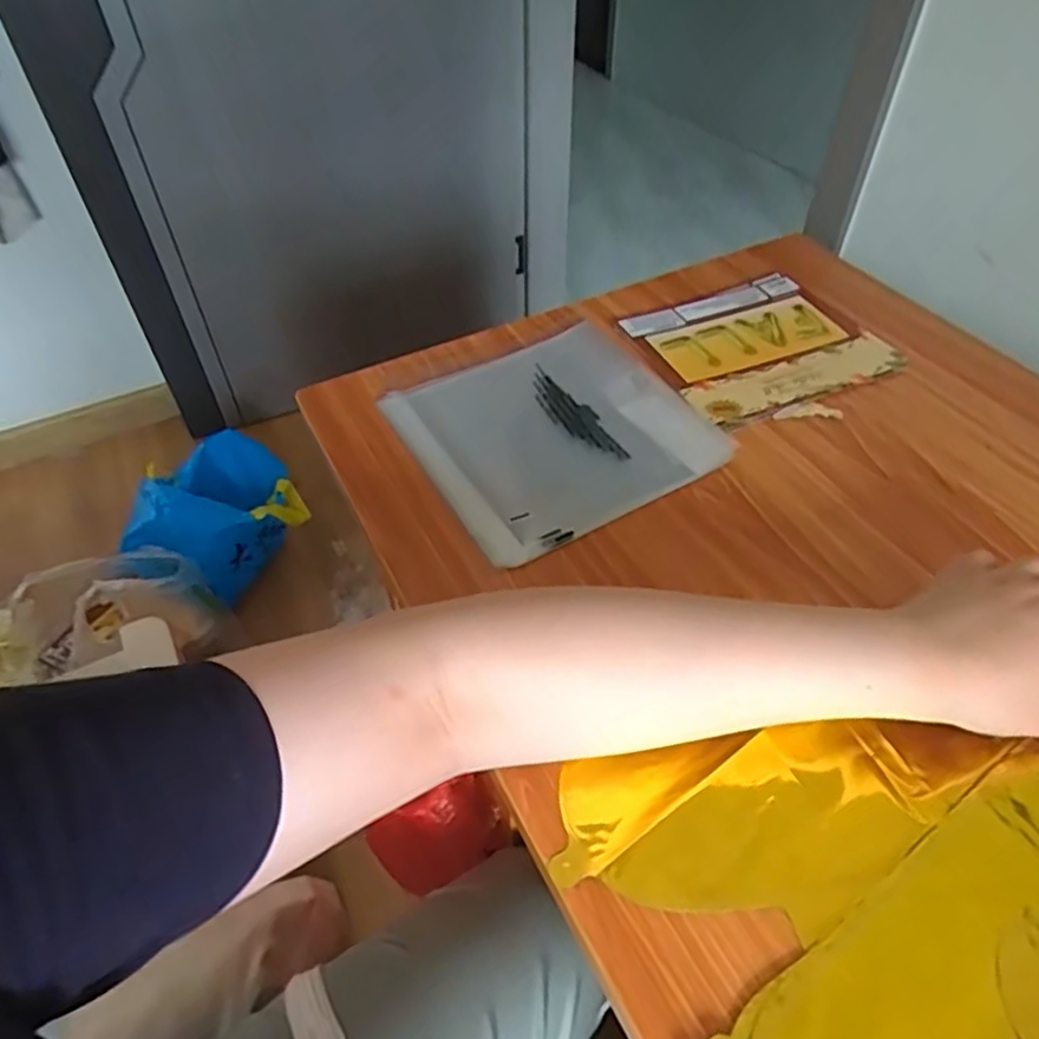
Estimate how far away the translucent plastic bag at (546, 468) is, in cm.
56.7
